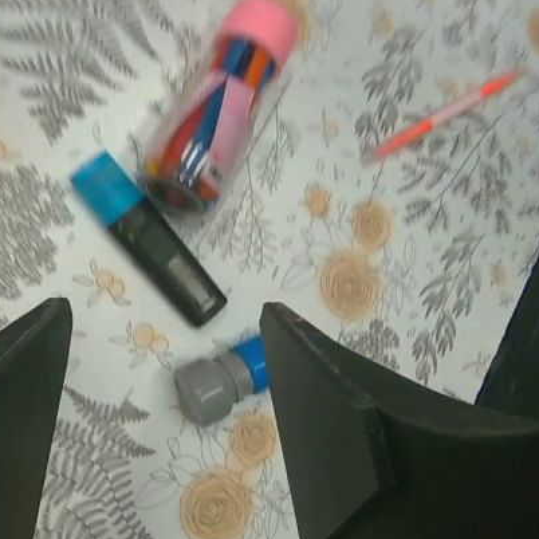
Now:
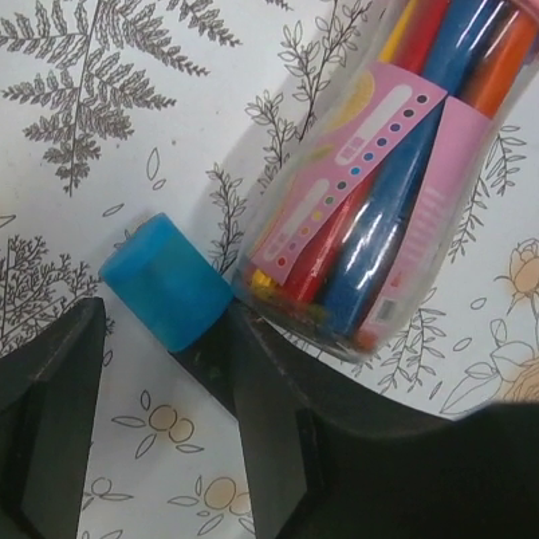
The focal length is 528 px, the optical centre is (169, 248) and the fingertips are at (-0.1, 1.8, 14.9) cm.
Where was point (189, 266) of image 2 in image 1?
[117, 177]
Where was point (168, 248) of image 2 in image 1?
[105, 166]
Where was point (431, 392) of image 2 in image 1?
[272, 274]
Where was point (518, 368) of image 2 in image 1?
[324, 260]
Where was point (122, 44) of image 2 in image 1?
[80, 73]
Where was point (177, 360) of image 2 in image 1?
[111, 233]
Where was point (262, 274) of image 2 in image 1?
[150, 160]
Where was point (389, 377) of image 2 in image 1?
[244, 262]
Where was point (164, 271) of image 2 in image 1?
[103, 179]
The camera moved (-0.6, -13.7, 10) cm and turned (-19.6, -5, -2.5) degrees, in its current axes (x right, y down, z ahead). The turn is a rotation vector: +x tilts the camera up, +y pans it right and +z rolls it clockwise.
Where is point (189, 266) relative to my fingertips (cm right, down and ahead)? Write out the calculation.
In image 1: (117, 177)
Lens distortion: small
Without the rotation = (117, 177) rotated by (19.6, 5, 2.5) degrees = (168, -25)
Disparity in y = -25 - 266 = -291 px
Pixels from centre = -25 - 248 = -273 px
Depth = (focal length * move down - pixels from centre * move ahead) / disparity = (528 * (-13.7) - (-273) * 10) / (-291) = (-7233.6 - (-2730)) / (-291) = -4503.6 / (-291) = 15.5 cm
Right of the camera = (x - centre x) * depth / focal length = (189 - 169) * 15.5 / 528 = 0.6 cm
Down from the camera = (y - centre y) * depth / focal length = (266 - 248) * 15.5 / 528 = 0.5 cm
Offset = (right, down, depth) - fingertips = (0.6, 0.5, 15.5) - (-0.1, 1.8, 14.9) = (0.7, -1.3, 0.6) cm
Would closing now pinch that exact spot? maybe
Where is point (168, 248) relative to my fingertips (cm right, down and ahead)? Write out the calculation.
In image 1: (105, 166)
Lens distortion: small
Without the rotation = (105, 166) rotated by (19.6, 5, 2.5) degrees = (155, -39)
Disparity in y = -39 - 248 = -287 px
Pixels from centre = -39 - 248 = -287 px
Depth = (focal length * move down - pixels from centre * move ahead) / disparity = (528 * (-13.7) - (-287) * 10) / (-287) = (-7233.6 - (-2870)) / (-287) = -4363.6 / (-287) = 15.2 cm
Right of the camera = (x - centre x) * depth / focal length = (168 - 169) * 15.2 / 528 = 0.0 cm
Down from the camera = (y - centre y) * depth / focal length = (248 - 248) * 15.2 / 528 = 0.0 cm
Offset = (right, down, depth) - fingertips = (0.0, 0.0, 15.2) - (-0.1, 1.8, 14.9) = (0.1, -1.8, 0.3) cm
Would closing now pinch that exact spot? no
